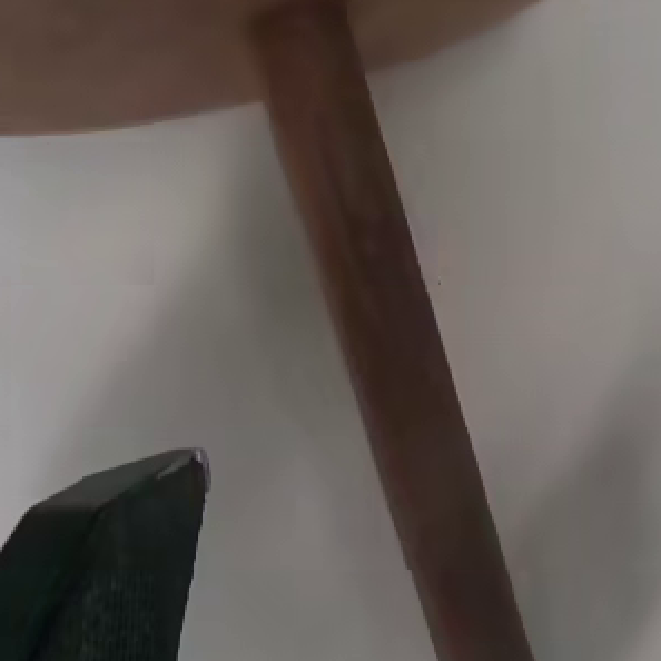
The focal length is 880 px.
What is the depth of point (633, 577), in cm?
14.6
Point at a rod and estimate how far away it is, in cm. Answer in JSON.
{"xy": [408, 444], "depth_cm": 10.9}
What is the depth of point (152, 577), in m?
0.085
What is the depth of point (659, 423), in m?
0.147
